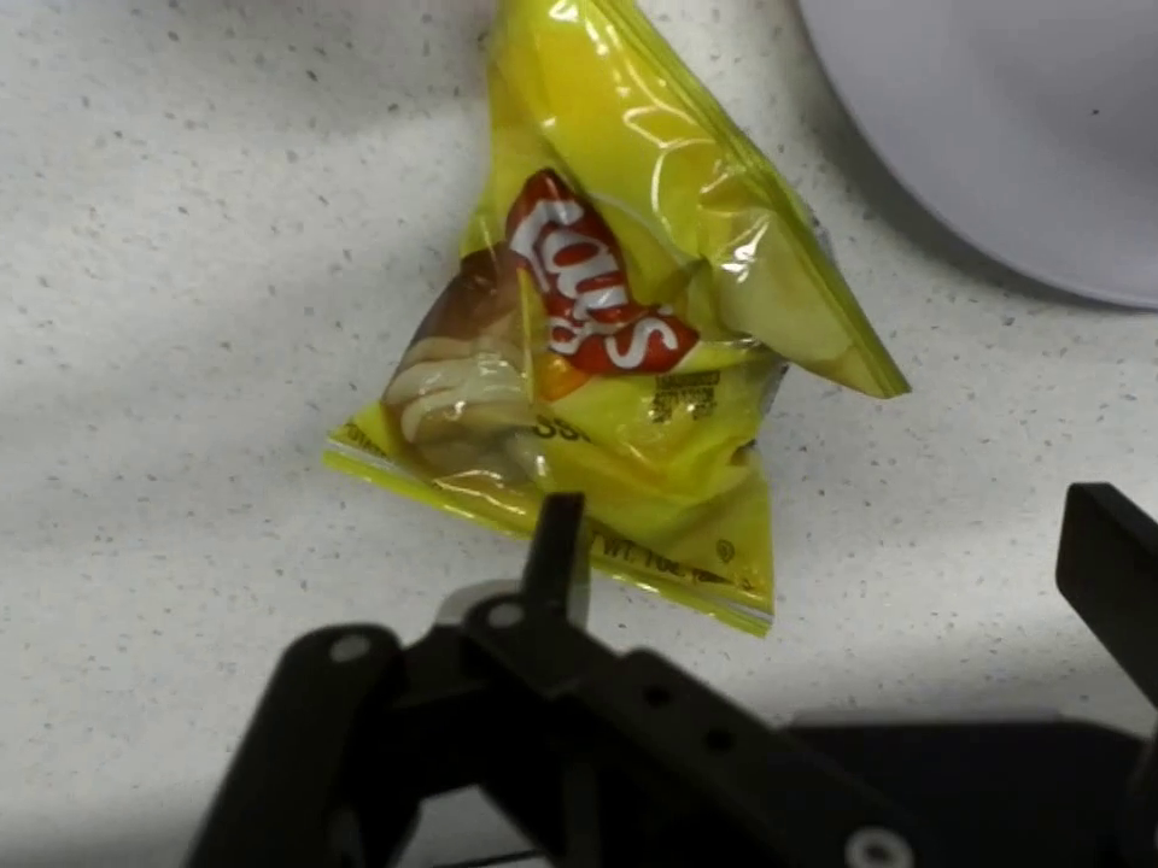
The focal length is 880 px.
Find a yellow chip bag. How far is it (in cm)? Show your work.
Location: (643, 291)
Endpoints: (468, 228), (891, 395)
Apparent span = sqrt((891 - 468)^2 + (395 - 228)^2) = 455 px
Actual span ≈ 11.4 cm
Depth = focal length * actual span / apparent span = 880 * 11.4 / 455 = 22.0 cm
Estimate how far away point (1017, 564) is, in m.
0.315
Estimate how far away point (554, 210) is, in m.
0.199
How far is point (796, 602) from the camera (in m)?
0.321
